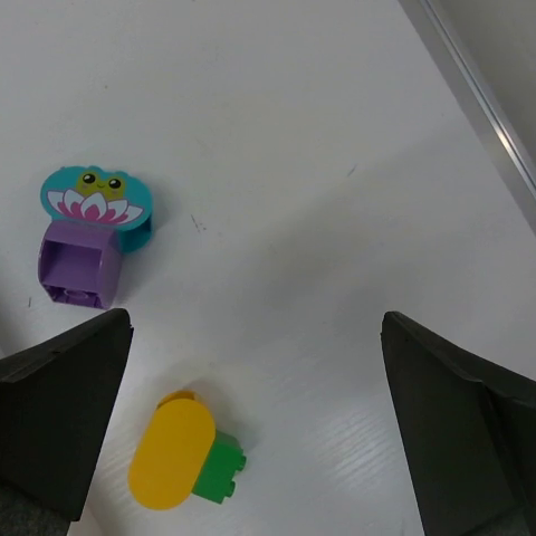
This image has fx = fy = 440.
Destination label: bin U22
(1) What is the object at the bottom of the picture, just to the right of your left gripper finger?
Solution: It is a toy building block piece with a rounded yellow part and a green part.
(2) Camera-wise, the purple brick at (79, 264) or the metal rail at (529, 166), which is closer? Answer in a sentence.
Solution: The purple brick is the nearer one.
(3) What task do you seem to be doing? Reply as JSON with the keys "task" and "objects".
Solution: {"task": "possibly picking up or sorting toy building blocks", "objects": ["purple and teal block piece", "yellow and green block piece"]}
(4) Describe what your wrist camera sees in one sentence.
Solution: Two dark gripper fingers reach over a white surface holding a purple and teal toy block piece with a frog and flower picture and a yellow and green toy block piece, with a metallic strip in the upper right corner.
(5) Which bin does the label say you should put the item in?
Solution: Bin U22
